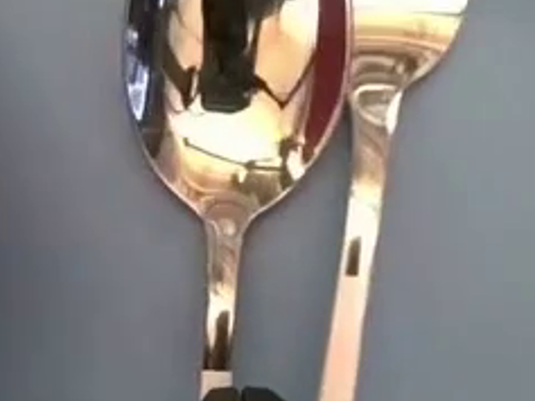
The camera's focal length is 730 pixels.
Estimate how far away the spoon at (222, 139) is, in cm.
11.4
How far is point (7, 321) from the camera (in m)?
0.123
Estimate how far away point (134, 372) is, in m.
0.121
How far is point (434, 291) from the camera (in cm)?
11.6
